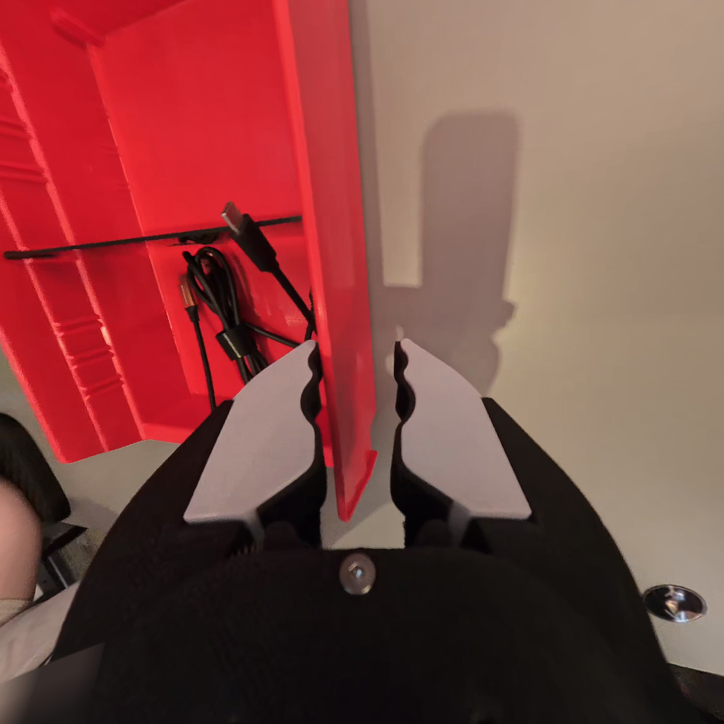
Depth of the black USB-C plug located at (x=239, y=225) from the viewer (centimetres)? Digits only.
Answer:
11.5
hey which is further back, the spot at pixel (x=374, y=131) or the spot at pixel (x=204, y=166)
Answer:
spot at pixel (x=204, y=166)
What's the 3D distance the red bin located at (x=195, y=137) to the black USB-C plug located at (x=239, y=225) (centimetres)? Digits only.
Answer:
14.8
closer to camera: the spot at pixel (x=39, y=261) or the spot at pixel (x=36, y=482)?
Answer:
spot at pixel (x=39, y=261)
